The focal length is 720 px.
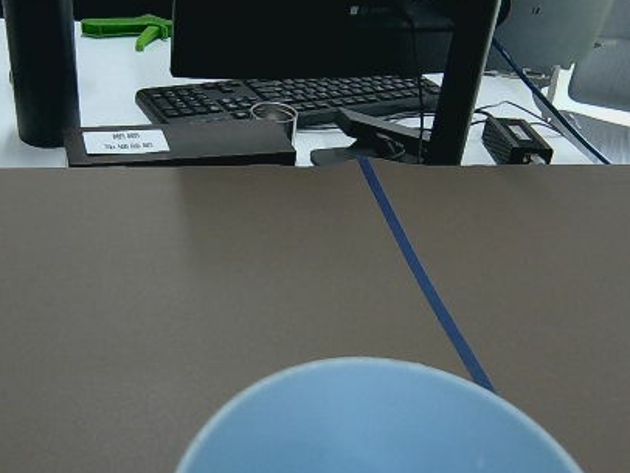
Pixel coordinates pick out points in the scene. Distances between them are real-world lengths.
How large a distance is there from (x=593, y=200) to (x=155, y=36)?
2.449 ft

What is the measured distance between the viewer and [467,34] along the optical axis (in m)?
0.680

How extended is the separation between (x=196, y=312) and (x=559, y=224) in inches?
12.72

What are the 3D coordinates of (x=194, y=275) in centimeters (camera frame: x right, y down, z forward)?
(-8.2, 2.7, 48.7)

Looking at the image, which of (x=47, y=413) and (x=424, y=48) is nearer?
(x=47, y=413)

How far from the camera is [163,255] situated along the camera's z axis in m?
0.502

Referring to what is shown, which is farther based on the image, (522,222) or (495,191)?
(495,191)

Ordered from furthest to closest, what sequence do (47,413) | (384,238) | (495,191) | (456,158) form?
(456,158)
(495,191)
(384,238)
(47,413)

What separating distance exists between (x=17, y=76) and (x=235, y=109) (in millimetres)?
267

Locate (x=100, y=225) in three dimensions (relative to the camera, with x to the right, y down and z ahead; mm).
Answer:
(-157, -8, 521)

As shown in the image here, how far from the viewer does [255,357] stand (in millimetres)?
427

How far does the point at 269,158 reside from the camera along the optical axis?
0.728 m

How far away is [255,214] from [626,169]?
386mm

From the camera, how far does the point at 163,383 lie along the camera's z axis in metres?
0.400

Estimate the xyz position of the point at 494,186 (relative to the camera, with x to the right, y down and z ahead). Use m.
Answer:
(0.160, -0.044, 0.646)

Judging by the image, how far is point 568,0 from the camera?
2.644 feet

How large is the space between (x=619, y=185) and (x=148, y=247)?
0.444 metres

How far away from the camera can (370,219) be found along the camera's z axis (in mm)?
575

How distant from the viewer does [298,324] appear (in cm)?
45.8

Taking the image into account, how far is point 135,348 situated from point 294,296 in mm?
112

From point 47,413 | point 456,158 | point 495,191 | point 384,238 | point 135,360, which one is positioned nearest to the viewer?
point 47,413

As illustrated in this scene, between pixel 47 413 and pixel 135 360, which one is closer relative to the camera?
pixel 47 413

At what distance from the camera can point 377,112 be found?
0.989 metres
